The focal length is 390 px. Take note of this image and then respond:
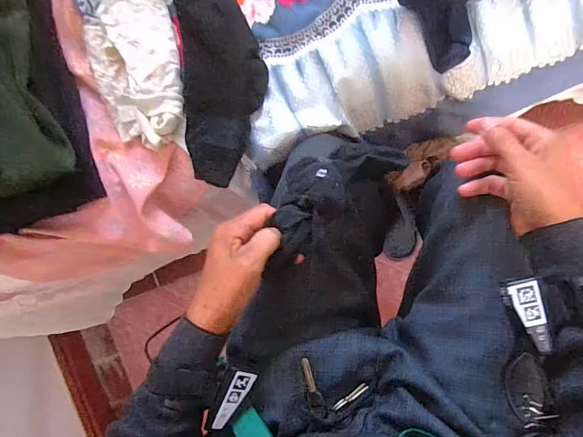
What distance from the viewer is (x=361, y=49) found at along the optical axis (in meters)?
0.48

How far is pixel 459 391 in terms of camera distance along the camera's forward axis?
15.25 inches

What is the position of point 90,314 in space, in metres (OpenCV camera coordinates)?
(-0.441, 0.219, 0.932)

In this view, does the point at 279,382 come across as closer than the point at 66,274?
Yes

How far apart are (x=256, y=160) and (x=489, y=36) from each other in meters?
0.33

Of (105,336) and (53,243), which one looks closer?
(53,243)

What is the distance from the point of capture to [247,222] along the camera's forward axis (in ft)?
1.28

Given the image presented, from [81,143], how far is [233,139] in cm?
19.5

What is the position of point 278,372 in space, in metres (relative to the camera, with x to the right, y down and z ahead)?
(-0.012, 0.169, 0.426)

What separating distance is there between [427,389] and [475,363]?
0.193ft

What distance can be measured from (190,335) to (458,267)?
295 mm

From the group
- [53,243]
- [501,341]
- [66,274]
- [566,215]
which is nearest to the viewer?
[566,215]

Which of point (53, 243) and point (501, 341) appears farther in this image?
point (53, 243)

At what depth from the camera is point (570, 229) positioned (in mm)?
311

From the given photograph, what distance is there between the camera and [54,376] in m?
0.99

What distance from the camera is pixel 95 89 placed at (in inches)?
21.74

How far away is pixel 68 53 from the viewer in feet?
1.80

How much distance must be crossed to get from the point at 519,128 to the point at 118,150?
0.49 metres

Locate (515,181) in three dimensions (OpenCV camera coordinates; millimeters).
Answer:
(207, -33, 341)

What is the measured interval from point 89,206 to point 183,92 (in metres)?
0.20

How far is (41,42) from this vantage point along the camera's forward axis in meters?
0.52

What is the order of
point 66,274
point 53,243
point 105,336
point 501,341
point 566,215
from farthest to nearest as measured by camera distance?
point 105,336 > point 66,274 > point 53,243 > point 501,341 > point 566,215

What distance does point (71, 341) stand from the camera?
1031mm
